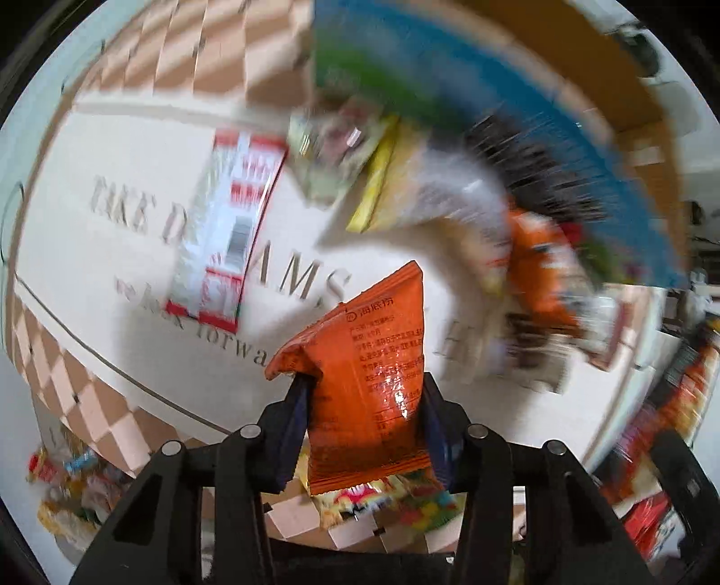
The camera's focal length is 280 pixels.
What depth does the camera see the surface at 514,400 at?
Answer:
Around 9.3 in.
Checking: how far is the surface at 287,444 from the surface at 361,406?
Answer:
Around 1.3 in.
Does the surface at 425,386 appear closer to the camera than the surface at 436,225 in this picture?
Answer:
Yep.
Depth of the surface at 287,444 from the viewer?
Answer:
Around 2.9 in.
